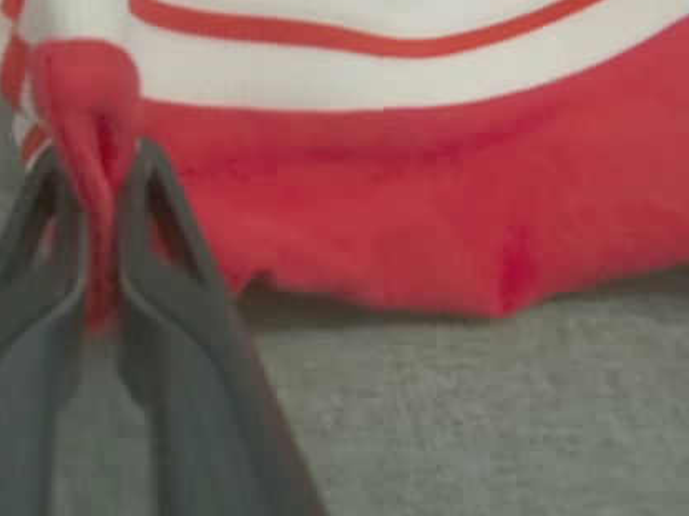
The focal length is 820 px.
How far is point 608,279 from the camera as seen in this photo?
0.149 m

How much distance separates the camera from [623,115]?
0.161 m

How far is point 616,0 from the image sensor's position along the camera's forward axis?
0.560ft

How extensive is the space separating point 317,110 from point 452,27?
1.42 inches

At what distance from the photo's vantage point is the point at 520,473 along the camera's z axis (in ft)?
0.424

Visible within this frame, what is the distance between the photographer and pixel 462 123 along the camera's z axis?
143 mm

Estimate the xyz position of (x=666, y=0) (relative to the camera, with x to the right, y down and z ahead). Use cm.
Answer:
(6.0, -5.0, 17.7)

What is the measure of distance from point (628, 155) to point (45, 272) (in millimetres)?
110

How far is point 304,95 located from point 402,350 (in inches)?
1.57

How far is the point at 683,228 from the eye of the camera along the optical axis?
150 millimetres

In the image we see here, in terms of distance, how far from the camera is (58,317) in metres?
0.074

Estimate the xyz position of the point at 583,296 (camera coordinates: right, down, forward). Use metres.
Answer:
(0.036, 0.005, 0.151)

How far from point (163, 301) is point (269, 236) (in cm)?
4.4

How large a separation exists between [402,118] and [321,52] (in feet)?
0.054

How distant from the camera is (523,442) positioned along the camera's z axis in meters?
0.132

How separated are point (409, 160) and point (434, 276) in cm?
2.0

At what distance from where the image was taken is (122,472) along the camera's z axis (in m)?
0.105

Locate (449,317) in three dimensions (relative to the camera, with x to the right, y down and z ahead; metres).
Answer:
(0.015, 0.009, 0.138)
